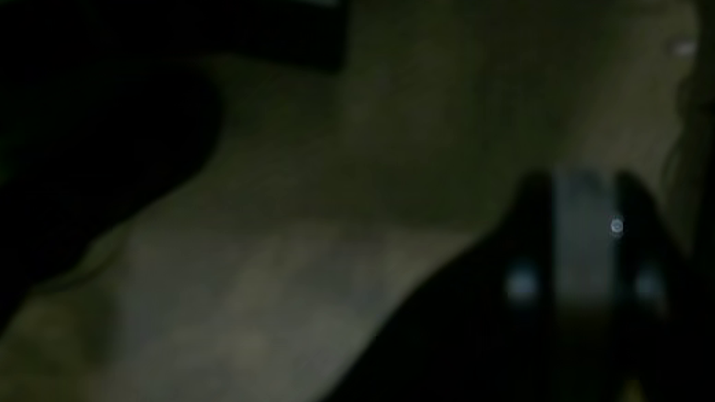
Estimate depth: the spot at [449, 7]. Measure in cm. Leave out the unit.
70.7

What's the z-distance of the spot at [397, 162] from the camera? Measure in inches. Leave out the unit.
31.2

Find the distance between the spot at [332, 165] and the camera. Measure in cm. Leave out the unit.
81.0

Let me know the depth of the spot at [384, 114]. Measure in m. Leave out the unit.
0.770

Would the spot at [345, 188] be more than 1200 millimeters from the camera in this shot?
No.

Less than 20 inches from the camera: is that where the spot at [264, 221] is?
No.

